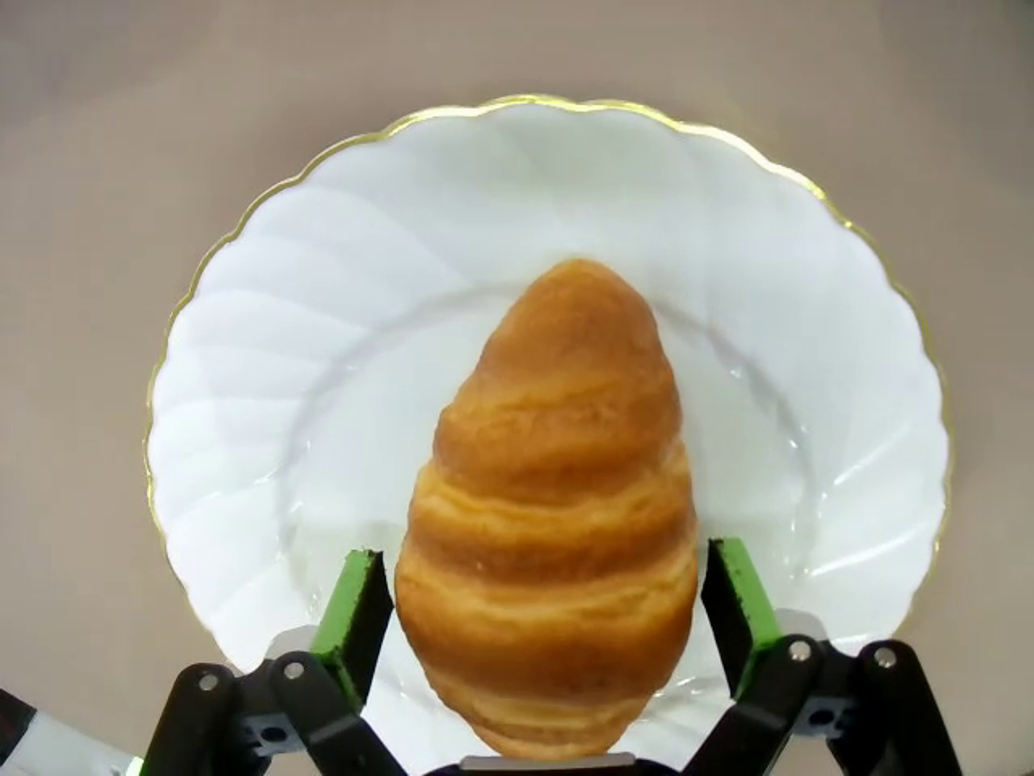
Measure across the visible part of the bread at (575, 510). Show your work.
True size ≈ 5.7 cm
Edge pixels: (409, 510), (693, 510)
Apparent size = 693 - 409 = 284 px
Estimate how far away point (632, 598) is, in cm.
10.3
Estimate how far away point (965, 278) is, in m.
0.113
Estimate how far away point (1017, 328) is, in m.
0.115
